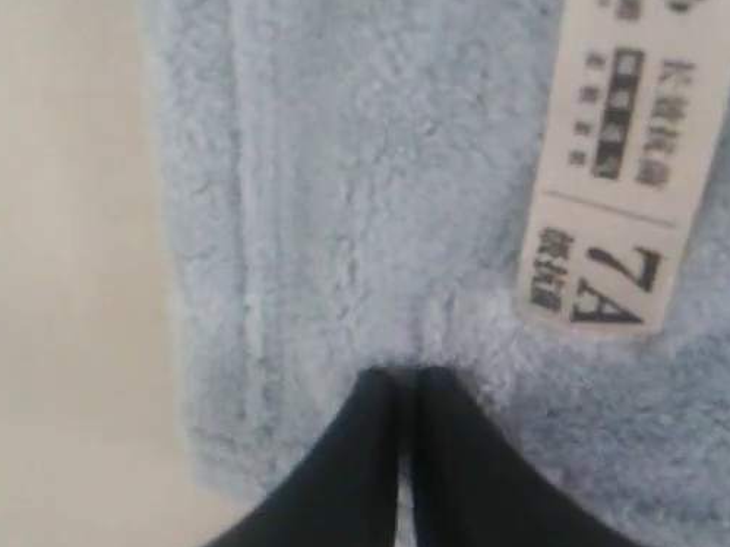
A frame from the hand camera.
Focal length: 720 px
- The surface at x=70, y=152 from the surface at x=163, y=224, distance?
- 2.2 centimeters
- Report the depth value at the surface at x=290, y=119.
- 11.5 centimeters
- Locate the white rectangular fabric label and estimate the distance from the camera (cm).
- x=640, y=138, 8.6 centimeters
